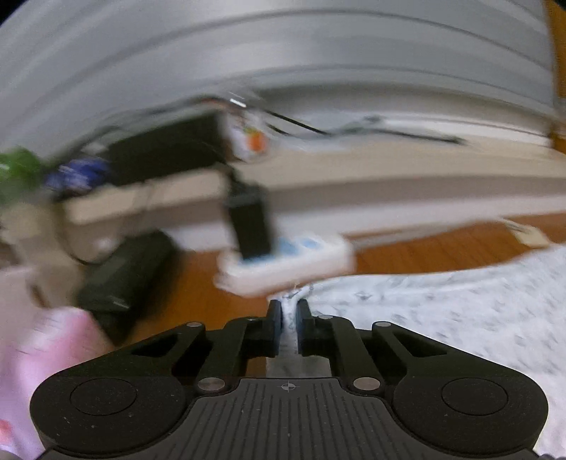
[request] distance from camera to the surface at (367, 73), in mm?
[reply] ~279 millimetres
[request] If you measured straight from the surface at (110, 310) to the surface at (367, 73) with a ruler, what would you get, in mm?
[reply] ~382 millimetres
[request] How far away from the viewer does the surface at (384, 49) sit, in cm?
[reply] ~26.2 centimetres
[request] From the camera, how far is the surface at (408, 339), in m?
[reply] ~0.085 metres
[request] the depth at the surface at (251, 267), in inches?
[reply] ~9.7 inches
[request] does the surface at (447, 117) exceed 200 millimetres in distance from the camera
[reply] yes
